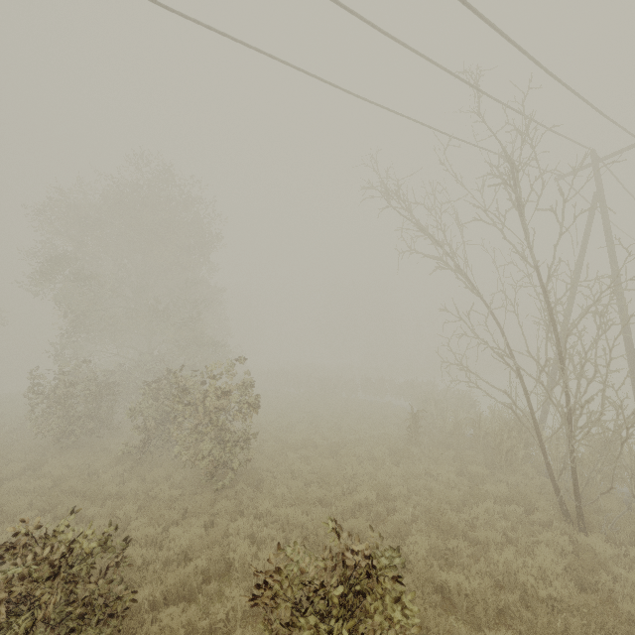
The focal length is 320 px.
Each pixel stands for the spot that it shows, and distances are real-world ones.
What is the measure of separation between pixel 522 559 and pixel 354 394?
2256 centimetres

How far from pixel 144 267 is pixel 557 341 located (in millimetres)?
25120

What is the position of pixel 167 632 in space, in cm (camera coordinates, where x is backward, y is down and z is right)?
(-499, 495, -236)

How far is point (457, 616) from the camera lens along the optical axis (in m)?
5.62

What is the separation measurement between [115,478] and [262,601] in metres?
10.3

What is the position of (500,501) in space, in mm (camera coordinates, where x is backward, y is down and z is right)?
(-9234, 5353, 5324)

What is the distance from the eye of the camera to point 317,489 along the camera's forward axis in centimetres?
963

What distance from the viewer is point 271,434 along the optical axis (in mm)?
15836

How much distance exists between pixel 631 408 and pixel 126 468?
32.1 metres

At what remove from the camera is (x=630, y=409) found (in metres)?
22.8

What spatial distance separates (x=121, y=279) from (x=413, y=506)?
75.3 ft

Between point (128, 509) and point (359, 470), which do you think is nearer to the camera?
point (128, 509)

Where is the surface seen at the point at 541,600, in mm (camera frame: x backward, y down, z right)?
(-5906, 5269, 4162)

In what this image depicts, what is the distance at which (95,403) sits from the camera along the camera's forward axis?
1647 cm

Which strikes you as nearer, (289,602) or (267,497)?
(289,602)

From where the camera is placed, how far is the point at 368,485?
963cm

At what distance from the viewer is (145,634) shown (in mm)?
5168

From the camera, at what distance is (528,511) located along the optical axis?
28.9 ft

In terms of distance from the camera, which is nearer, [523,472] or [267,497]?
[267,497]

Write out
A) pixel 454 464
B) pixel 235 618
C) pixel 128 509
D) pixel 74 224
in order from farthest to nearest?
1. pixel 74 224
2. pixel 454 464
3. pixel 128 509
4. pixel 235 618

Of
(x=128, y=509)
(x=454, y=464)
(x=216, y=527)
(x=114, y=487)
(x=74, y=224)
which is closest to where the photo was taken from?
(x=216, y=527)

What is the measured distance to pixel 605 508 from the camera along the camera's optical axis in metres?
8.23
